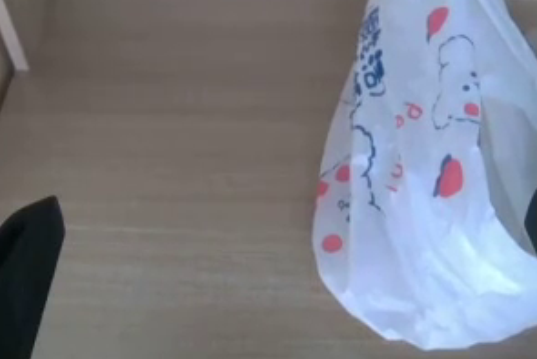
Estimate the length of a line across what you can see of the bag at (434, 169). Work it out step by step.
Actual size ~ 27.3 cm
Endpoints: (359, 36), (525, 329)
Size in the image = sqrt((525 - 359)**2 + (329 - 36)**2) = 337 px
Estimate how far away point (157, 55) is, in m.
0.655
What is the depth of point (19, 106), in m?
0.608
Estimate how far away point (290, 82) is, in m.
0.634
